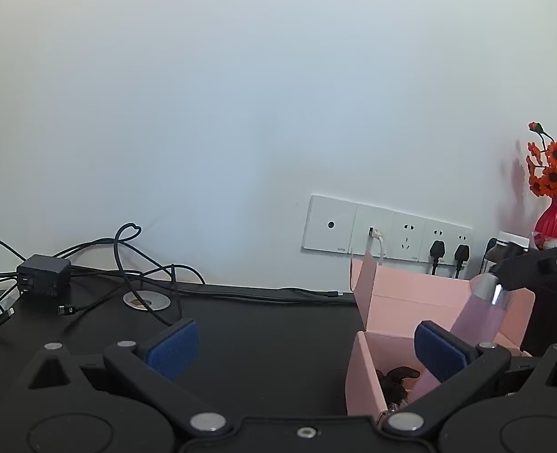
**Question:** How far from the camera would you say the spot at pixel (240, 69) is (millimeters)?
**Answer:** 482 mm

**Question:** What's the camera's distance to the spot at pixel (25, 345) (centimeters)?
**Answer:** 22.3 cm

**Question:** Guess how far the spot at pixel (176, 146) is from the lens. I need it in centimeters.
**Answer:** 47.0 cm

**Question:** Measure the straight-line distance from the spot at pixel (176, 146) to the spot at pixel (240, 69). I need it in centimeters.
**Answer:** 15.4 cm

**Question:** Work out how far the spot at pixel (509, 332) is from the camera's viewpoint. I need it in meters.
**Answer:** 0.278 m

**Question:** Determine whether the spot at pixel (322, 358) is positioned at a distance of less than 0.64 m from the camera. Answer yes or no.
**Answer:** yes

